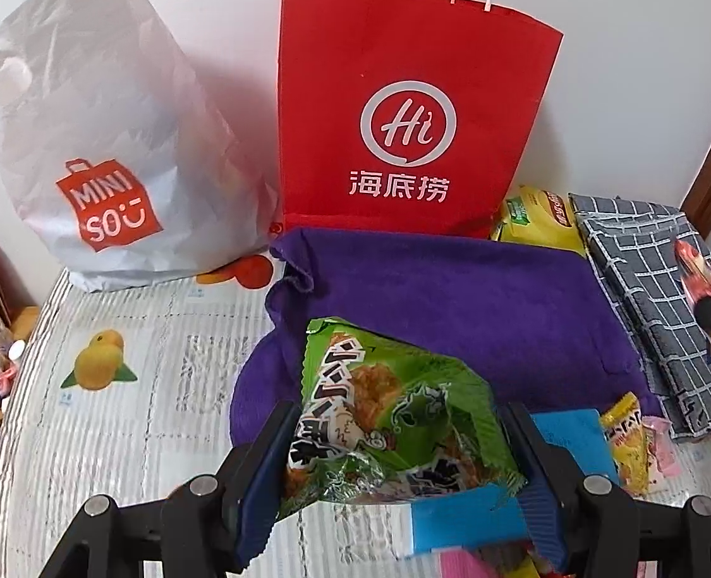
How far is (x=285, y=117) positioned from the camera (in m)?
0.308

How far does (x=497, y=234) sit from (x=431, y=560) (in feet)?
1.121

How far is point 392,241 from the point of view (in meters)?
0.399

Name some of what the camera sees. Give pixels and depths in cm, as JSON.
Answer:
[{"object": "purple cloth", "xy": [469, 301], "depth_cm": 38.3}, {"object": "crinkled green snack bag", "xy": [387, 415], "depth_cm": 9.0}, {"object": "red paper bag", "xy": [413, 124], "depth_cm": 31.7}, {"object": "fruit-print tablecloth", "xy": [122, 408], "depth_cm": 27.6}, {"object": "white plastic bag", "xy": [103, 155], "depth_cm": 24.8}]

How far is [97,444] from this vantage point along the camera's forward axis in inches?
9.87

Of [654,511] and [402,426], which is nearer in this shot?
[654,511]

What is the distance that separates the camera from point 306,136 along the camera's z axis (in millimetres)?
324

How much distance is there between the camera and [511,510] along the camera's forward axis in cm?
19.1

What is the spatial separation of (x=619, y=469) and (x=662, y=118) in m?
0.526

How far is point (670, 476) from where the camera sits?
0.230 meters

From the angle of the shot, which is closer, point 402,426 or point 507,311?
point 402,426

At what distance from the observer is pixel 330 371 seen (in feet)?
0.347

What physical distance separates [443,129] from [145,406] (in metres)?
0.349

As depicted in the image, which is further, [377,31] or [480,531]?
[377,31]

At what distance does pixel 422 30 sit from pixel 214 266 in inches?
11.66

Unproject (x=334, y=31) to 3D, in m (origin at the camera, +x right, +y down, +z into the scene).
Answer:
(-0.022, -0.199, 0.253)

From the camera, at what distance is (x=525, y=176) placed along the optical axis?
1.609ft

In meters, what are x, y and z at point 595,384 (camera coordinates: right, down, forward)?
(0.226, 0.089, 0.310)
